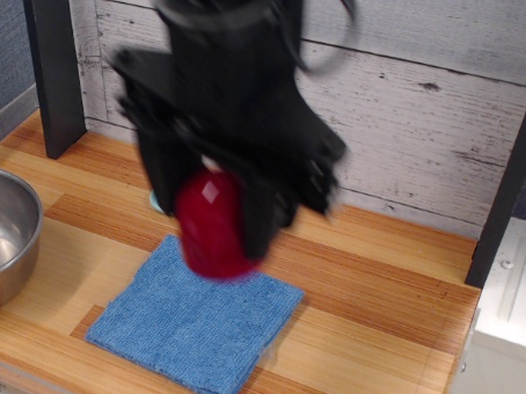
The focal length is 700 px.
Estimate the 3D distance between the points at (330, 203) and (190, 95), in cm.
6.5
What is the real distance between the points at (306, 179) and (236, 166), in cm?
3.0
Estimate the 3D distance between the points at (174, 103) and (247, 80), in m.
0.03
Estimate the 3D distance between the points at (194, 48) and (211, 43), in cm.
0.9
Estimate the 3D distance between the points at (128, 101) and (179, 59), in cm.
5.4
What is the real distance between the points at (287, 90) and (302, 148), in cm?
3.1
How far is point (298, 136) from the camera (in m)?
0.25
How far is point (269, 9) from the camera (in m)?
0.22
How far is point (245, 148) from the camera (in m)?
0.27
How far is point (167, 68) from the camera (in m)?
0.27
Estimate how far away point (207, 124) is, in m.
0.25
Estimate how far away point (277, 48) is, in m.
0.25
